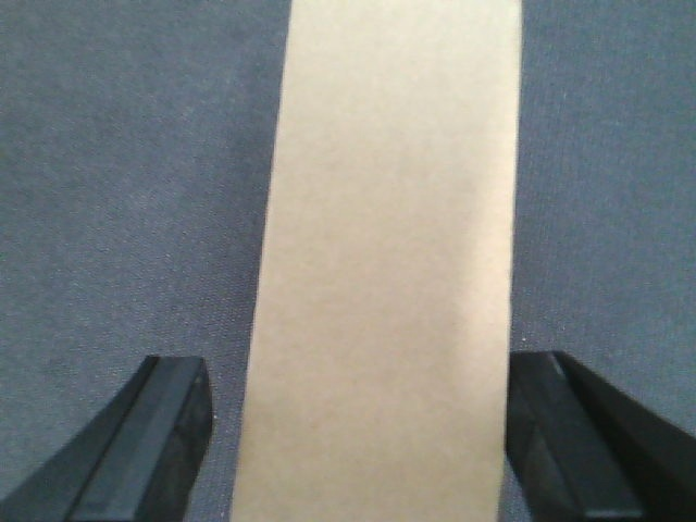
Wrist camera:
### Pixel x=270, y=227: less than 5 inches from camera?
yep

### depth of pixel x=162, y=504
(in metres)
0.076 metres

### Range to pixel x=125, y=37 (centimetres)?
28.1 centimetres

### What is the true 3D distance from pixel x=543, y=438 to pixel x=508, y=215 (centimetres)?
3.8 centimetres

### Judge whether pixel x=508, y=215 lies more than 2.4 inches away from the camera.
yep

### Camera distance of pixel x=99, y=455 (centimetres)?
7.4 centimetres

